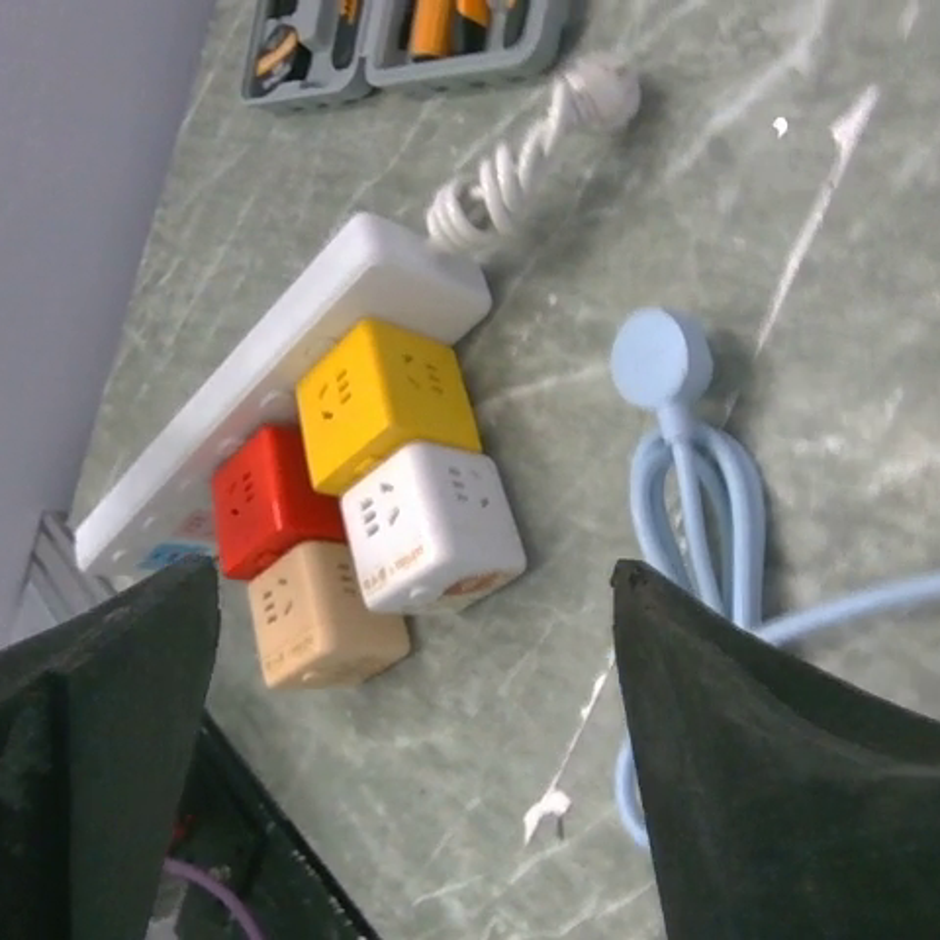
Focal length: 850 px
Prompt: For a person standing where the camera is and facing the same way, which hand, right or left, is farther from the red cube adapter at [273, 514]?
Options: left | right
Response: right

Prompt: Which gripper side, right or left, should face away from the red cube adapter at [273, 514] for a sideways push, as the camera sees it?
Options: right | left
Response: right

